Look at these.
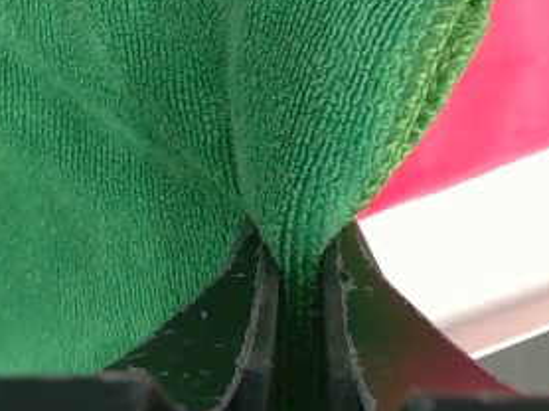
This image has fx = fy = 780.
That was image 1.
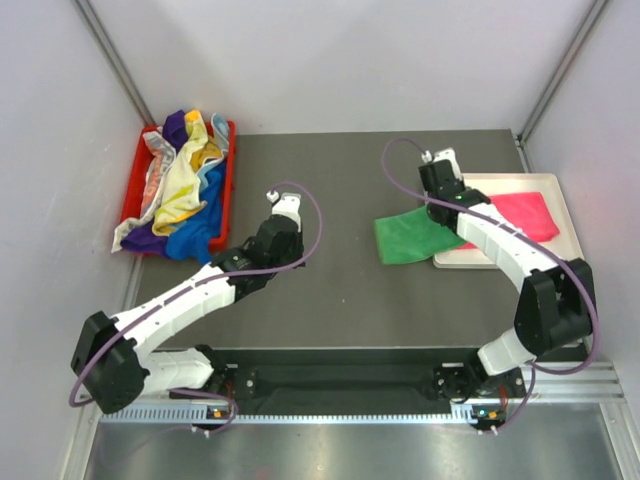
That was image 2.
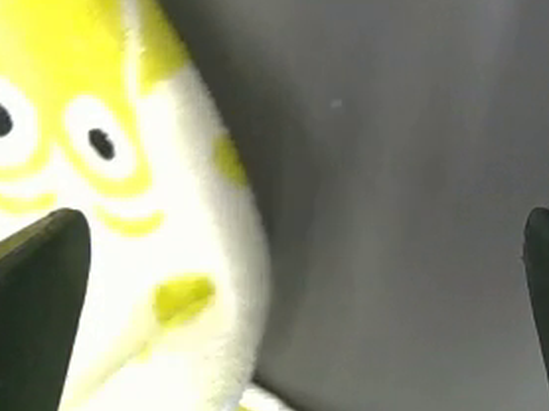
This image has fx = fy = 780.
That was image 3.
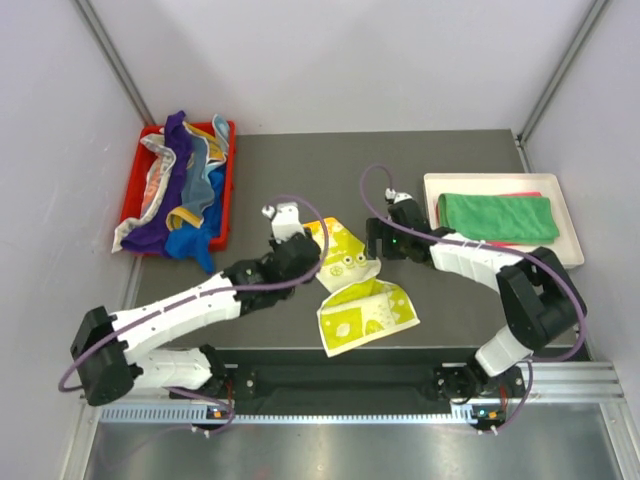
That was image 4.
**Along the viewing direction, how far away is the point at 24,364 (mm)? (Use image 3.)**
120 millimetres

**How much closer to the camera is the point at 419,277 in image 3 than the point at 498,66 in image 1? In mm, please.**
112 millimetres

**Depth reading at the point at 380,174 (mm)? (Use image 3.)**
189 millimetres

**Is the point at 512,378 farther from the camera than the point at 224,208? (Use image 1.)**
Yep

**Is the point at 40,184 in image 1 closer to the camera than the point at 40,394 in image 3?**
Nope

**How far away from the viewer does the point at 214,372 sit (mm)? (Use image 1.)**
77 millimetres

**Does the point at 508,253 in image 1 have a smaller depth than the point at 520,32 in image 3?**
Nope

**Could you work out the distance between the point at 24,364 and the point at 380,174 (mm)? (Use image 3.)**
98 millimetres

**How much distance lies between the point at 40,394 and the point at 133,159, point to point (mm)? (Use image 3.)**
77 millimetres

